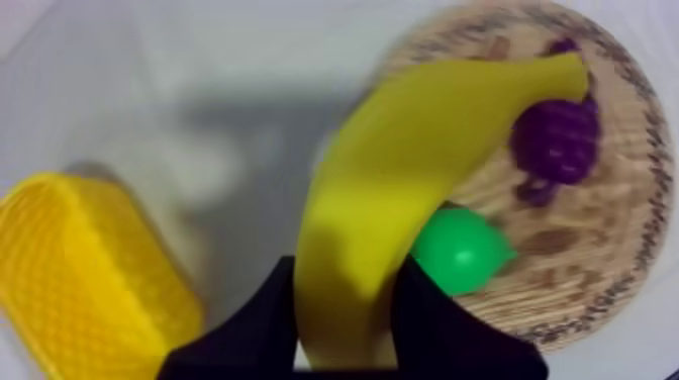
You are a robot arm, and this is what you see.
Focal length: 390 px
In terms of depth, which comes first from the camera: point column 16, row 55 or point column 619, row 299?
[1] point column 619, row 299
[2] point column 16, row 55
1
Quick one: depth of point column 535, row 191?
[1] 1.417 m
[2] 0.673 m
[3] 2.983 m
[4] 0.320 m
4
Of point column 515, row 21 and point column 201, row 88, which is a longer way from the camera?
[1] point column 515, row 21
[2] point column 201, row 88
2
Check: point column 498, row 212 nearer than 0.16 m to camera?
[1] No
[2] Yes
1
